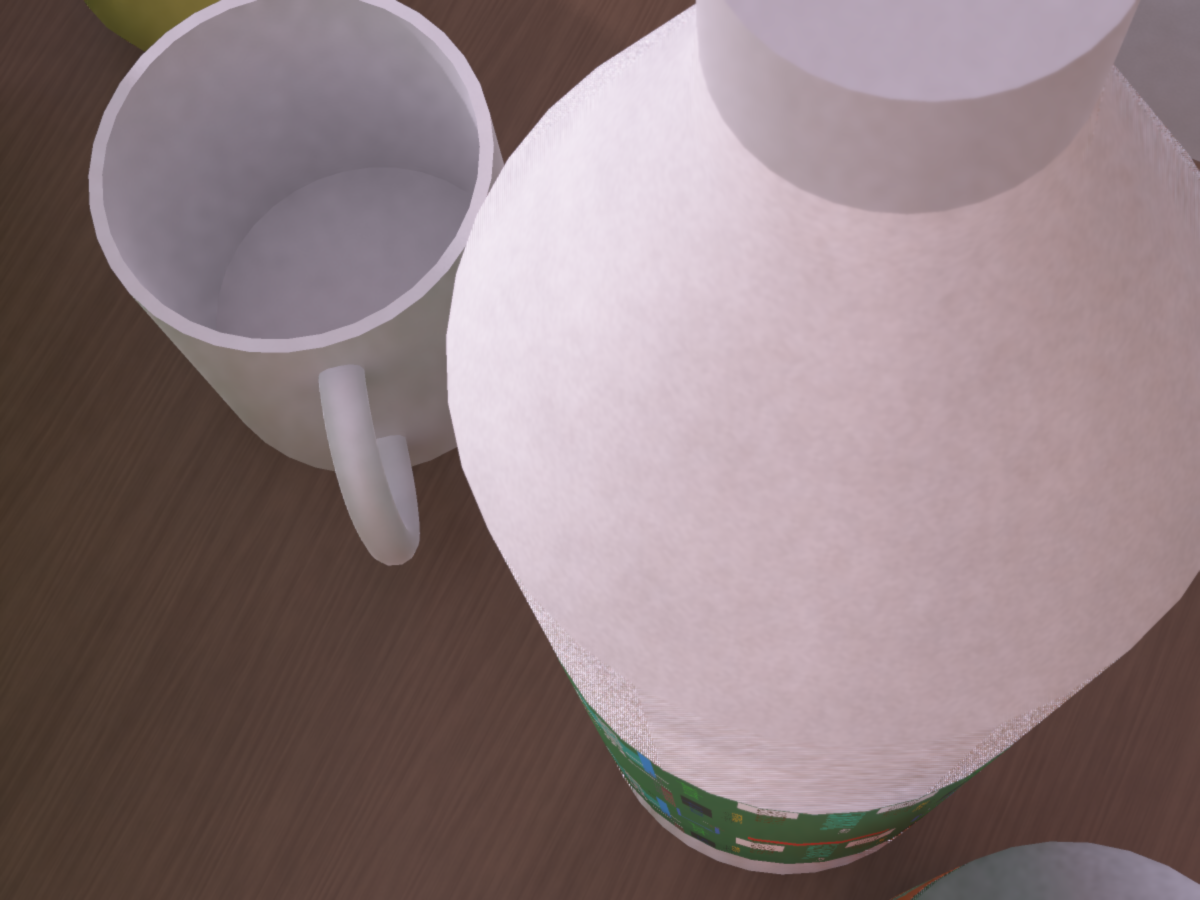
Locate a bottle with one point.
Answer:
[837, 400]

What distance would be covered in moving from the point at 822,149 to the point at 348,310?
33.5cm

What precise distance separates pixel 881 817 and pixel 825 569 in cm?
12.2

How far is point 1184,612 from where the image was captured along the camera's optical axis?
400mm

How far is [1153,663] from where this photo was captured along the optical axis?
1.303ft

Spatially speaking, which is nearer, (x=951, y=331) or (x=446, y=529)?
(x=951, y=331)

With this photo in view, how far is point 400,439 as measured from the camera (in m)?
0.403

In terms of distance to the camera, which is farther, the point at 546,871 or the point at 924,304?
the point at 546,871

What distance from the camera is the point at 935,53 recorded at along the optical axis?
10.3 centimetres

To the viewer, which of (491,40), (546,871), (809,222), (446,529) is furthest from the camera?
(491,40)

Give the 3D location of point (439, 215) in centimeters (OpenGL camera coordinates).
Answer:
(-4.3, 6.3, -44.2)

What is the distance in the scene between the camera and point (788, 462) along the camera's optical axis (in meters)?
0.142

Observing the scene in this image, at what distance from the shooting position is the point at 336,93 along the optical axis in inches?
16.16

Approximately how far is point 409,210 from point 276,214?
0.036 m

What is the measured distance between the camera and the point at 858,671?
0.159 metres

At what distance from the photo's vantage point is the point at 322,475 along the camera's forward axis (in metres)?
0.427

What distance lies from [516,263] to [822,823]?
4.96 inches

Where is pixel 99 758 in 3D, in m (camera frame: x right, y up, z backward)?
(-0.123, -0.076, -0.409)
